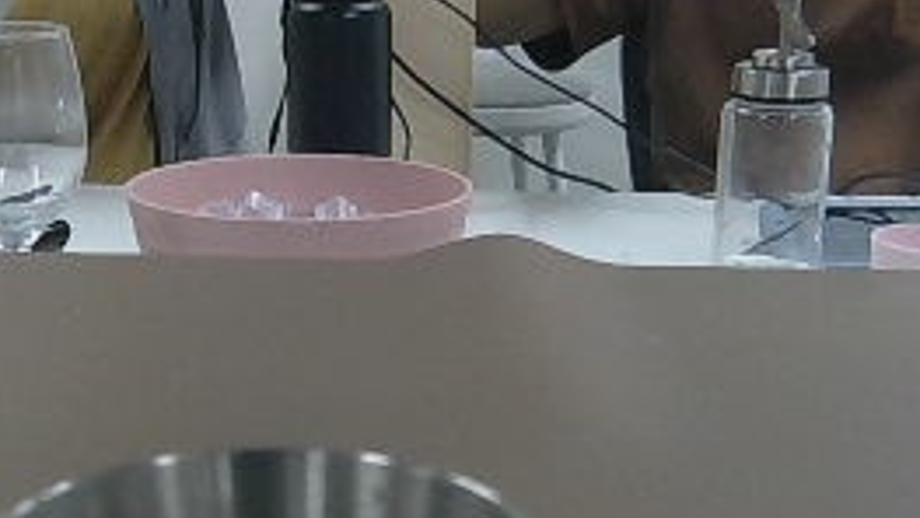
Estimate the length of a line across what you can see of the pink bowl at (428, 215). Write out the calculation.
Physical size: about 18.0 cm
Edges: (131, 206), (466, 206)
Apparent size = 466 - 131 = 335 px
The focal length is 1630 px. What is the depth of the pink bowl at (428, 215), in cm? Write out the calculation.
Depth = focal length * physical size / apparent size = 1630 * 18.0 / 335 = 87.6 cm
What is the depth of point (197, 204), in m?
0.969
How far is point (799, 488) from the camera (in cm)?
45.7
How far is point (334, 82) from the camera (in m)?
1.066
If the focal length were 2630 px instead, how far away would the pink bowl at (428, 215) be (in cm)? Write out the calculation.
Depth = focal length * physical size / apparent size = 2630 * 18.0 / 335 = 141.3 cm
